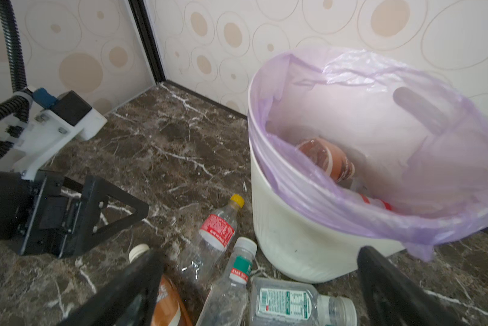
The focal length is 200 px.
- Dragging the mouse pointer from the brown-orange plastic bottle at pixel (x=169, y=314) to the white cap at pixel (x=244, y=243) in this image, which way would it move, left or right?
a: left
b: right
- b
- A horizontal line sweeps up the photo from the bottom edge. Which of the white cap at pixel (x=244, y=243) or the brown-orange plastic bottle at pixel (x=169, y=314) does it touch first?
a: the brown-orange plastic bottle
b: the white cap
- a
- Is a leftward move in the image the correct choice for getting from the white cap at pixel (x=244, y=243) to the brown-orange plastic bottle at pixel (x=169, y=314)?
a: no
b: yes
- b
